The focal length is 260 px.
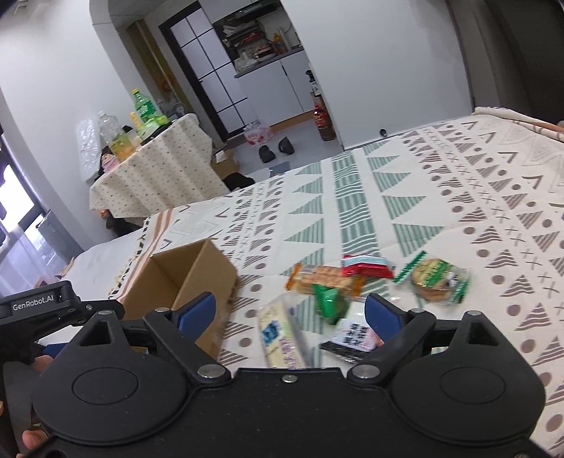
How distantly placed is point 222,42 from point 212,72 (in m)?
0.421

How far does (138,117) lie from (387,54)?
1376 mm

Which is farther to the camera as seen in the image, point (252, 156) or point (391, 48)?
point (252, 156)

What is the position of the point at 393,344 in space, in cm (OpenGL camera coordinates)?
(3.0, -3.3, -6.7)

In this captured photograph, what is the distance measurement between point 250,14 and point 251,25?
0.202 metres

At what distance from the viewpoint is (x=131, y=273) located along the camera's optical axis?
2.141 feet

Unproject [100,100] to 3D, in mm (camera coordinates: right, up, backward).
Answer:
(-1380, 952, -1366)

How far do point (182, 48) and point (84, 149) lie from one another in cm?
209.9

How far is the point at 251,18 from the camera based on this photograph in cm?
220.1

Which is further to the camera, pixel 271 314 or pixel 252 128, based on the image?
pixel 252 128

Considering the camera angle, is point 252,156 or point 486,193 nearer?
point 486,193

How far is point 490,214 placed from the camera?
0.985ft

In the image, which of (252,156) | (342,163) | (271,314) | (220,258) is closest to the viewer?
(271,314)

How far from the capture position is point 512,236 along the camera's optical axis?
0.256 metres

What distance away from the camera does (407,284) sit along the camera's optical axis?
0.953ft

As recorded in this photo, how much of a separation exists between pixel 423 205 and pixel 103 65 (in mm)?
2046

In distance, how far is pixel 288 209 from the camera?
0.549 metres

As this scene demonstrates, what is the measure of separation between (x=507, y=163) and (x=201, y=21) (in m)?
3.455

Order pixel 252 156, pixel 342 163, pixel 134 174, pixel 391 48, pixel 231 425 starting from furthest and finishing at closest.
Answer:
pixel 252 156, pixel 391 48, pixel 134 174, pixel 342 163, pixel 231 425

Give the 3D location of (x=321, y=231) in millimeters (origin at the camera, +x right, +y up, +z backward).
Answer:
(55, 0, -451)

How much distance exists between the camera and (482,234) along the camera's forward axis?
0.286 m

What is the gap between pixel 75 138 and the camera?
1339mm

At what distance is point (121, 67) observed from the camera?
130.8 centimetres
